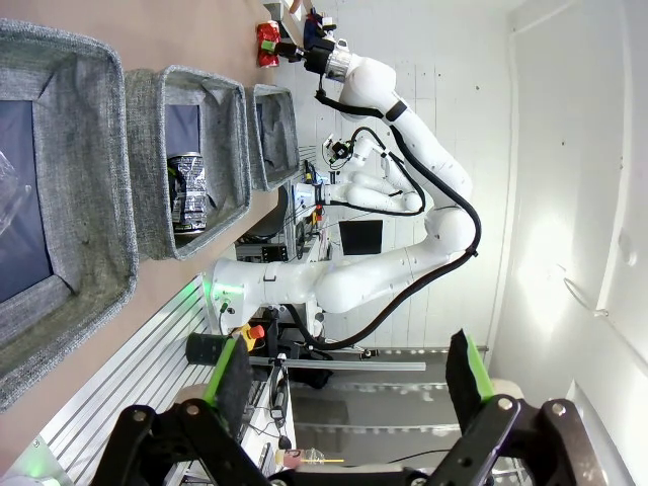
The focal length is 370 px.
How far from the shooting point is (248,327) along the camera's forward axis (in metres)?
1.05

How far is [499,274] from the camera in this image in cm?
364.0

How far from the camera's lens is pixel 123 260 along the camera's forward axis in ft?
0.96

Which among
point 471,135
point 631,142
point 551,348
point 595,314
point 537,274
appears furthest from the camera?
point 471,135

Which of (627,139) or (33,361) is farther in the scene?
(627,139)

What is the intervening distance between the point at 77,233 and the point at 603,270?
251.4 cm

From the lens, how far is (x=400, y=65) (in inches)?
128.96

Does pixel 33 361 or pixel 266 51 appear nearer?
pixel 33 361

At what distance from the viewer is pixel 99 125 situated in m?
0.26

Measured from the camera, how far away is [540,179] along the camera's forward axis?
2785mm

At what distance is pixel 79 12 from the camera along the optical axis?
10.16 inches

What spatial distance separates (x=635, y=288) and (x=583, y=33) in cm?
173.2

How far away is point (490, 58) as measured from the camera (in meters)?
3.11

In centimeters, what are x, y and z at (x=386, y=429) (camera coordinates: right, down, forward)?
(52.7, 165.0, 304.1)

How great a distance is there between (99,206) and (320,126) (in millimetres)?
3480

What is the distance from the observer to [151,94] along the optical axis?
0.32 m

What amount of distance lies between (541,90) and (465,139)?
0.96 metres

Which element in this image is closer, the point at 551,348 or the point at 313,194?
the point at 313,194

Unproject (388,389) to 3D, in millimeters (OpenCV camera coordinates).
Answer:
(595, 1399, 3439)

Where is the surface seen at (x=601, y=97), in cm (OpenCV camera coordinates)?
(175.9, -96.9, 174.4)

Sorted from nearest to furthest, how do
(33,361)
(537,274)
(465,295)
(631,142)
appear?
(33,361), (631,142), (537,274), (465,295)

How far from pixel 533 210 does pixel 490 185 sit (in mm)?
618

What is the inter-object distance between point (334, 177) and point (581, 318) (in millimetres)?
1931
